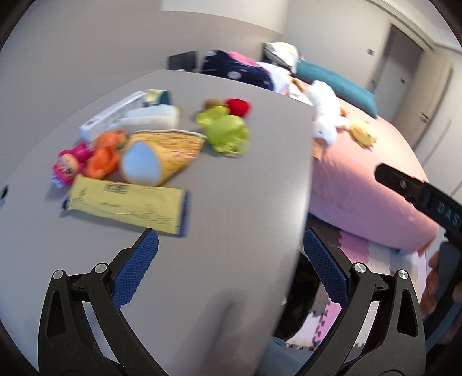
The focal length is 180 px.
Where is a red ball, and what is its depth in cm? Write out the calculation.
Location: (238, 107)
Endpoints: (226, 104), (250, 111)
Size in pixels = √((250 − 226)² + (111 − 104)²) = 25 px
Real size ≈ 4.1 cm
Depth = focal length × real size ÷ size in pixels = 180 × 4.1 ÷ 25 = 29.5 cm
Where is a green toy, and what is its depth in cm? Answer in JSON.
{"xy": [225, 130], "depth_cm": 21.8}
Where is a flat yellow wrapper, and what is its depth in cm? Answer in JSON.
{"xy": [127, 207], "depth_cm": 14.4}
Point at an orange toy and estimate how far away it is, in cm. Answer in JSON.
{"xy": [105, 153], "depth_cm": 17.2}
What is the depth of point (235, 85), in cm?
40.5
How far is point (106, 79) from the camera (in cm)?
30.7
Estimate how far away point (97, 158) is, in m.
0.16
